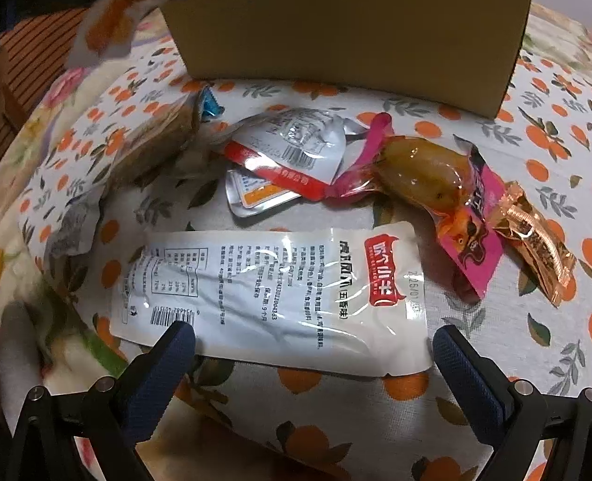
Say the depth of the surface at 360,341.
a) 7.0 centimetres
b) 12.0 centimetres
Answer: b
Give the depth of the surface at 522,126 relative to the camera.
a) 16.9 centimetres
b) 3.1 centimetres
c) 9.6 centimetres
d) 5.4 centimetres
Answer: a
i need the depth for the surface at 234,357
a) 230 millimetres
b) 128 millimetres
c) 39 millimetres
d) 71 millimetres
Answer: b
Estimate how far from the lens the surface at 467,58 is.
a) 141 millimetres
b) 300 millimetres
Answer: a
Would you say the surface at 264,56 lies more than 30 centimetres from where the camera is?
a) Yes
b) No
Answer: b
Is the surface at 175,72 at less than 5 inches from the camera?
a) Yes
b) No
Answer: b
